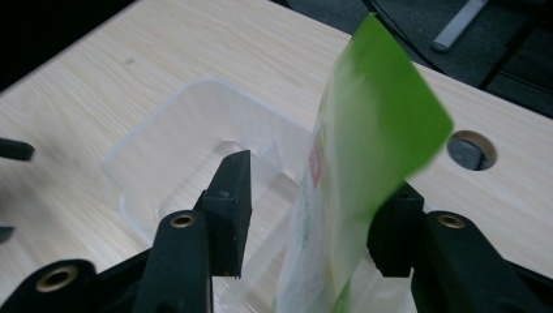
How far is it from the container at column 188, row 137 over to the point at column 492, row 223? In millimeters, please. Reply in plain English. It comes to 305 mm.
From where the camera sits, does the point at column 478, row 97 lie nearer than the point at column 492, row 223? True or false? False.
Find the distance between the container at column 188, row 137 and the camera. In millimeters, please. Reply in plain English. Estimated at 292 mm.
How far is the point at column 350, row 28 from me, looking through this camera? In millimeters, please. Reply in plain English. It's 1309 mm away.
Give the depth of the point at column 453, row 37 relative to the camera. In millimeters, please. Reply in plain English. I'd say 1161 mm.
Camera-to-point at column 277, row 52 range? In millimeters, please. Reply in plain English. The camera is 395 mm from the point at column 277, row 52.
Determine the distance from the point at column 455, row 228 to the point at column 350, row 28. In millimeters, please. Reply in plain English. Just about 1418 mm.
